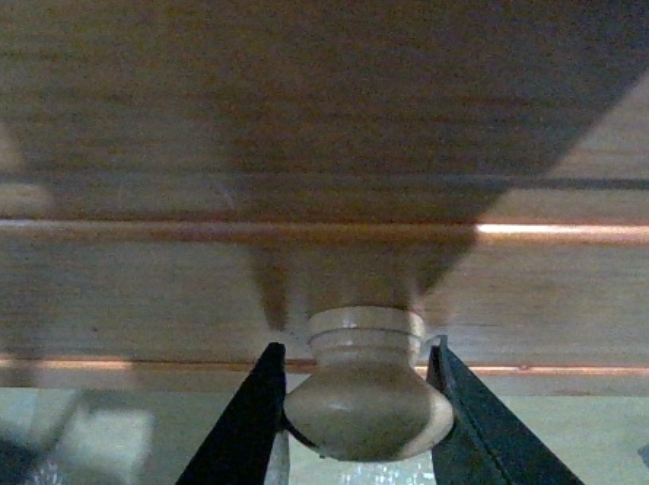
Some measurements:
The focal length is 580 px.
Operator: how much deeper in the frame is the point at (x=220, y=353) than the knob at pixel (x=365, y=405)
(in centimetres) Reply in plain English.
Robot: The point at (x=220, y=353) is farther by 4.3 centimeters.
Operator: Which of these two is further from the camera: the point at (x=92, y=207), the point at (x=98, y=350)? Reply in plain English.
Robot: The point at (x=98, y=350) sits farther back.
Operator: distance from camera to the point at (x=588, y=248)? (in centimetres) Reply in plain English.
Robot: Approximately 7.0 centimeters.
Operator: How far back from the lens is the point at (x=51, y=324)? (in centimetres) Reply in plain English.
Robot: Its depth is about 10.2 centimeters.
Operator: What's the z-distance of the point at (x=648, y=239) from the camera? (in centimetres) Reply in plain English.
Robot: Estimated at 6.9 centimeters.
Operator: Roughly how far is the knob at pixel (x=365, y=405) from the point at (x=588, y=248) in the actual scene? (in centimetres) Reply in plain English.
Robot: Straight line: 3.4 centimeters.
